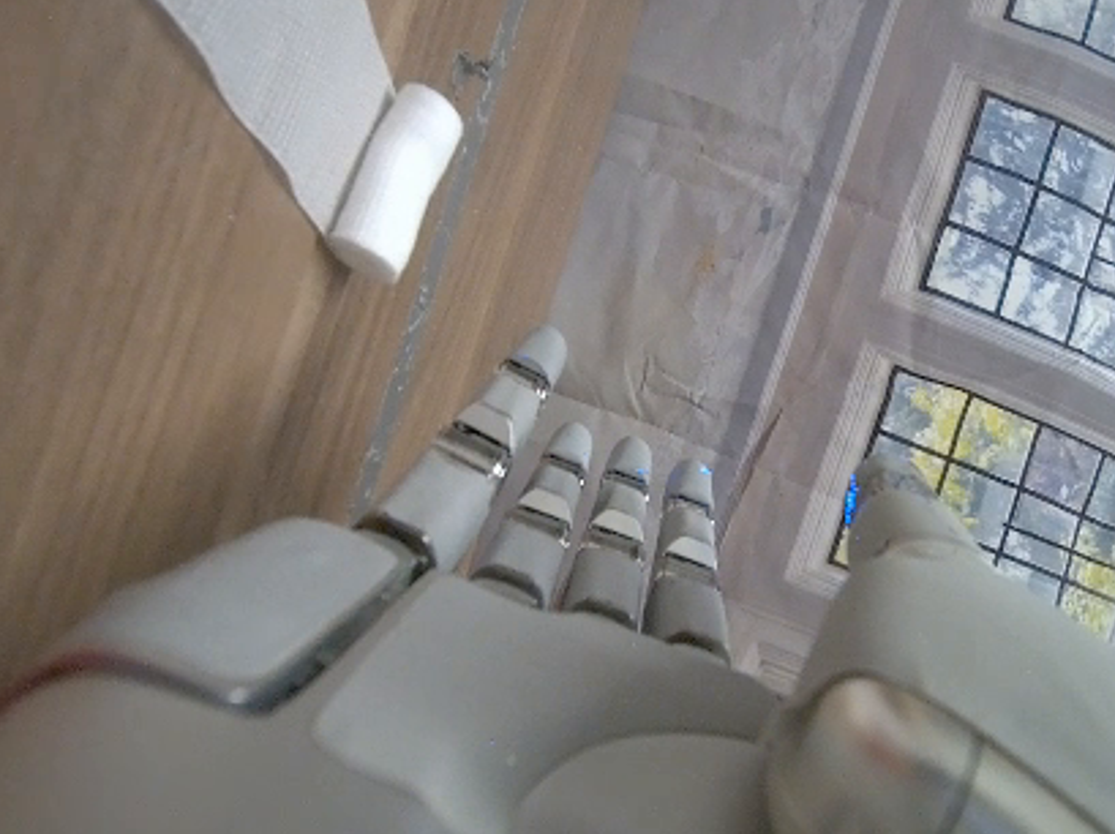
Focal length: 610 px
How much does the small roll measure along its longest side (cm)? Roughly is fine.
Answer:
about 6 cm
